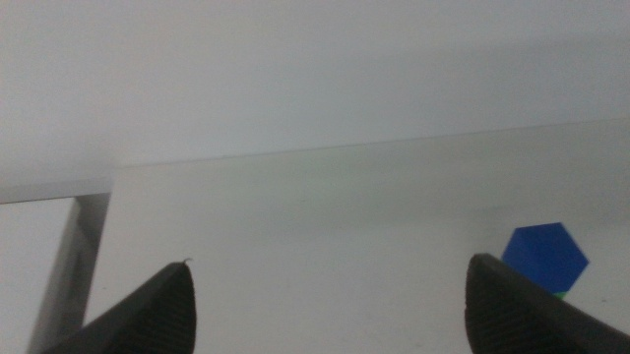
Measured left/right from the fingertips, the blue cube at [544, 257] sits 0.213 m to the right.
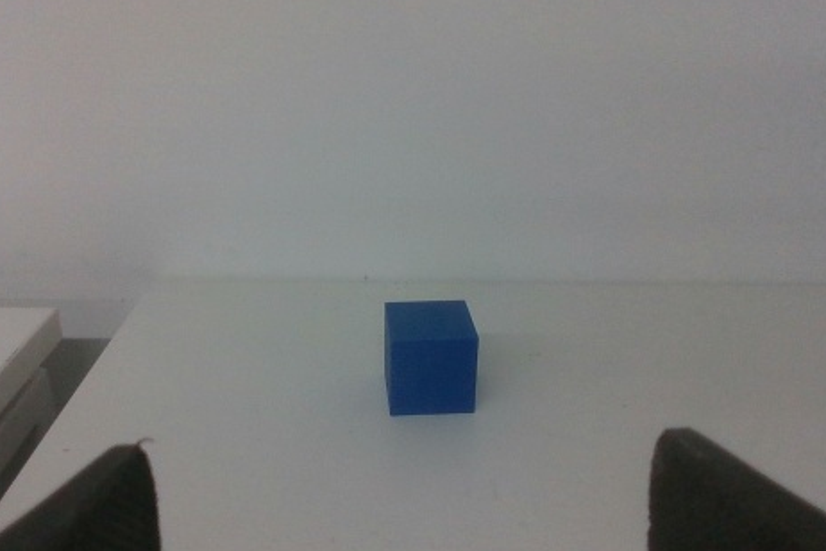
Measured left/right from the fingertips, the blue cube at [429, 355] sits 0.026 m to the right.
